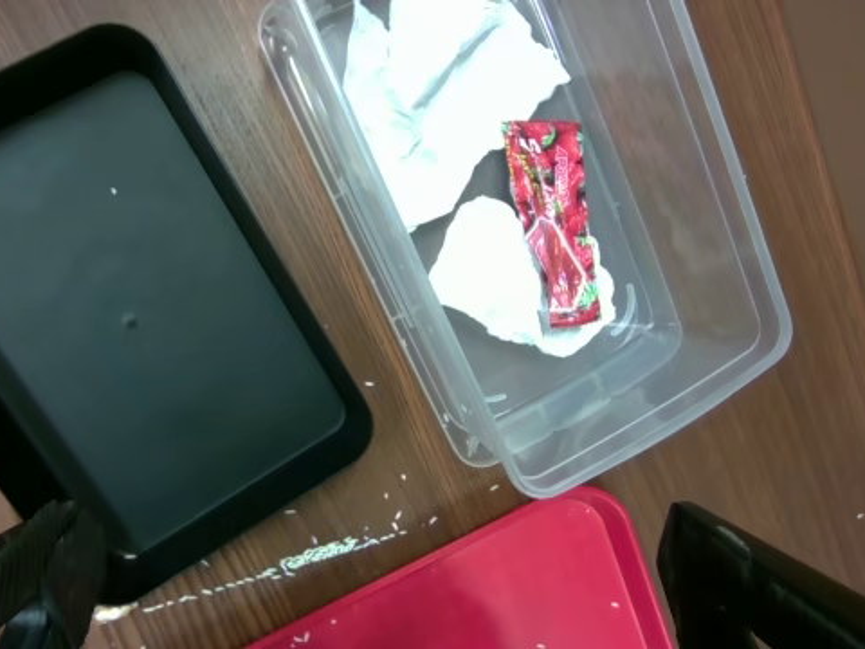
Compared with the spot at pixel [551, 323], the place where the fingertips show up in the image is lower.
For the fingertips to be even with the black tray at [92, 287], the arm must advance 24.2 centimetres.
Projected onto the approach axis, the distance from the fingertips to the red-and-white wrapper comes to 29.7 centimetres.
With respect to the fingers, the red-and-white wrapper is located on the right.
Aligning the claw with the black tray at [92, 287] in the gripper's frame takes 16.7 centimetres to the left and 5.7 centimetres down.
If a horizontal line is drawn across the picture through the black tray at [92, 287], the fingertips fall below it.
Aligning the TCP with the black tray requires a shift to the left.
